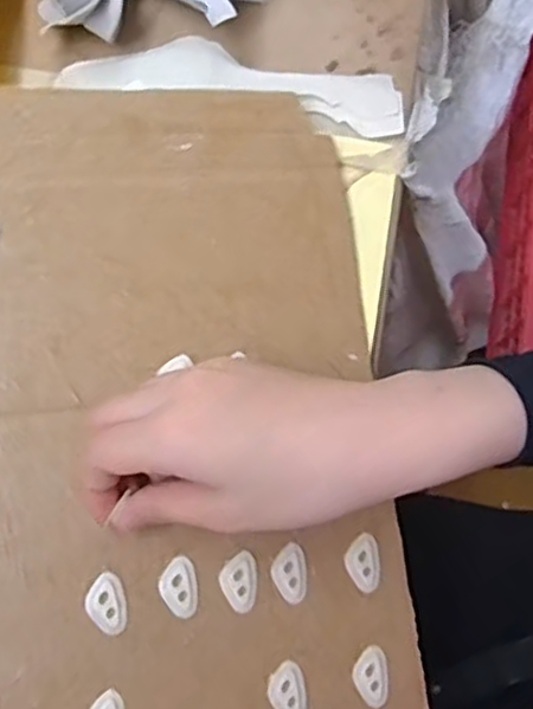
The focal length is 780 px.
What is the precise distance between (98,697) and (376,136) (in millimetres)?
315

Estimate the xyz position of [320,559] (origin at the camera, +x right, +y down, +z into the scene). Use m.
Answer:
(0.026, 0.096, 0.374)

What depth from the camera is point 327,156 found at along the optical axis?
16.48 inches

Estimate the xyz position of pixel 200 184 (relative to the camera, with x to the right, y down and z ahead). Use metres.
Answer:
(-0.034, -0.087, 0.398)

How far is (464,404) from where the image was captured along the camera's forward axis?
12.14 inches

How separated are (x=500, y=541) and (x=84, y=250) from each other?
1.214ft

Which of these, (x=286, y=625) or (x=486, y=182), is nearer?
(x=286, y=625)

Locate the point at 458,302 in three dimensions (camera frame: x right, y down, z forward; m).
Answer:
(0.189, -0.052, 0.766)

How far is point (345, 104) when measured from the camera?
0.44m

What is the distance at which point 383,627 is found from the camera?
0.37 metres

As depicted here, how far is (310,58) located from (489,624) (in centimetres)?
39.1

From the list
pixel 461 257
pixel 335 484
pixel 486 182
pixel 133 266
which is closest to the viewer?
pixel 335 484

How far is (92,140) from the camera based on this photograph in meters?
0.39

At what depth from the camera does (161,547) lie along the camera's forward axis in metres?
0.36

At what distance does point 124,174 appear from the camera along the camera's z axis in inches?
15.31

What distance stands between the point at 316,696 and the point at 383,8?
0.38 m

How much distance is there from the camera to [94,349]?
1.221 feet

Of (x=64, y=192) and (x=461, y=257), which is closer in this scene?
(x=64, y=192)

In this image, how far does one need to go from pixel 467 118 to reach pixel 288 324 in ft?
1.21

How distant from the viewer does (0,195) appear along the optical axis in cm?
37.0

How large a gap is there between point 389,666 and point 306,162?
0.831ft

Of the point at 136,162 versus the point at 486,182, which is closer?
the point at 136,162

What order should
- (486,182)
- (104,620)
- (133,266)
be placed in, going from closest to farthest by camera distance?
(104,620)
(133,266)
(486,182)
